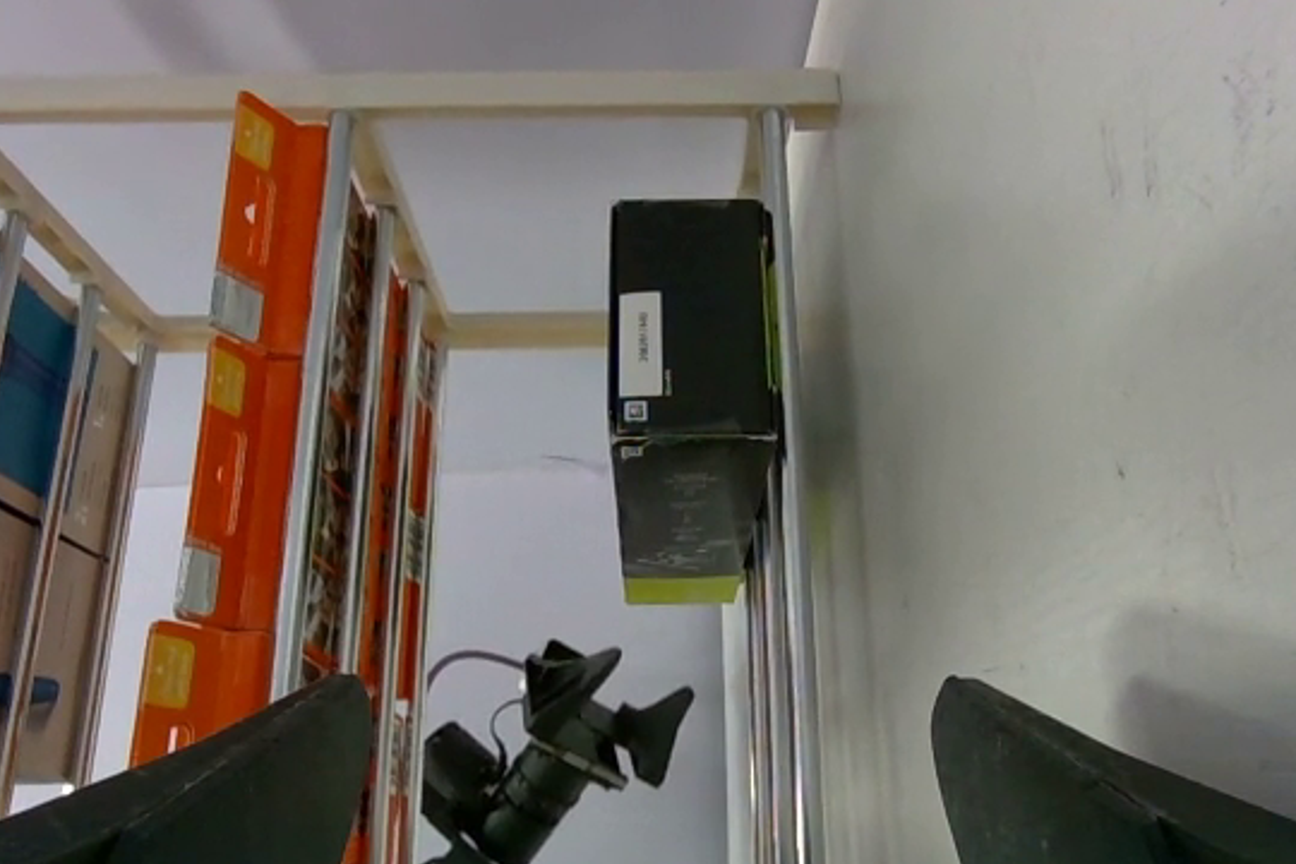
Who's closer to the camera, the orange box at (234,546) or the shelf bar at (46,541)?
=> That's the orange box.
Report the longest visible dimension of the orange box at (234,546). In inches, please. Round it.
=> Roughly 4 in.
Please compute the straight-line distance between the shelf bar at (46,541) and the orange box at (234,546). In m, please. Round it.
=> Approximately 0.19 m.
